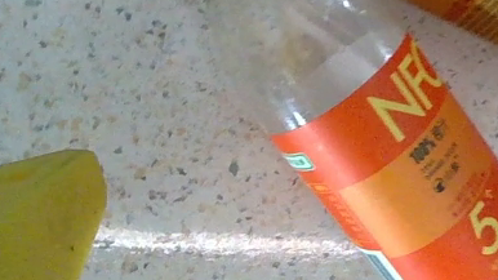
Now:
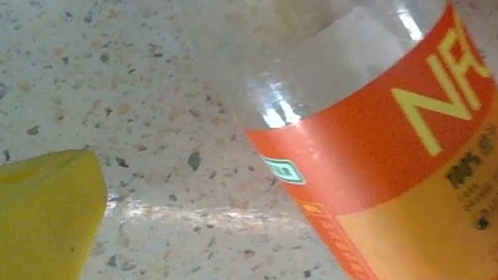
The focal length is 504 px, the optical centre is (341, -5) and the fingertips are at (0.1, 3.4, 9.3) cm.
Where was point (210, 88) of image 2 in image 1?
[242, 111]
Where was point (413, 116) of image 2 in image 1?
[383, 115]
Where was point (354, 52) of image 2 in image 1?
[341, 74]
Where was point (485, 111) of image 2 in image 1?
[436, 109]
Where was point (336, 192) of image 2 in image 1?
[336, 173]
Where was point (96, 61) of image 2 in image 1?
[159, 97]
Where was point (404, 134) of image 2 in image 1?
[378, 128]
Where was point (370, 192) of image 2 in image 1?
[359, 170]
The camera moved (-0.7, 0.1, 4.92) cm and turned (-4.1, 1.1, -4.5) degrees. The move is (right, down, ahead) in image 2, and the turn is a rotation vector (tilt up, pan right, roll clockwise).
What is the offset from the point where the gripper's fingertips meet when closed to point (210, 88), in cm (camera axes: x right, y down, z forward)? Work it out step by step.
Same point in image 1: (242, 111)
Lens distortion: small
With the camera's turn undone = (242, 111) rotated by (4.1, -1.1, 4.5) degrees = (226, 66)
Shift in y = 66 - 88 = -22 px
Pixels from centre = 66 - (-5) = 71 px
Depth = (focal length * move down - pixels from centre * move ahead) / shift = (504 * 0.1 - 71 * 4.92) / (-22) = (50.4 - 349.32) / (-22) = -298.92 / (-22) = 13.6 cm
Right of the camera = (x - centre x) * depth / focal length = (210 - 341) * 13.6 / 504 = -3.5 cm
Down from the camera = (y - centre y) * depth / focal length = (88 - (-5)) * 13.6 / 504 = 2.5 cm
Offset = (right, down, depth) - fingertips = (-3.5, 2.5, 13.6) - (0.1, 3.4, 9.3) = (-3.6, -0.9, 4.3) cm
Between the fingers? no
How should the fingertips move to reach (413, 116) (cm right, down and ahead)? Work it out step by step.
Same point in image 1: (383, 115)
Lens distortion: small
With the camera's turn undone = (383, 115) rotated by (4.1, -1.1, 4.5) degrees = (365, 80)
Shift in x = 365 - 413 = -48 px
Pixels from centre = 365 - 341 = 24 px
Depth = (focal length * move right - pixels from centre * move ahead) / shift = (504 * (-0.7) - 24 * 4.92) / (-48) = (-352.8 - 118.08) / (-48) = -470.88 / (-48) = 9.8 cm
Right of the camera = (x - centre x) * depth / focal length = (413 - 341) * 9.8 / 504 = 1.4 cm
Down from the camera = (y - centre y) * depth / focal length = (116 - (-5)) * 9.8 / 504 = 2.4 cm
Offset = (right, down, depth) - fingertips = (1.4, 2.4, 9.8) - (0.1, 3.4, 9.3) = (1.3, -1.0, 0.5) cm
Between the fingers? maybe
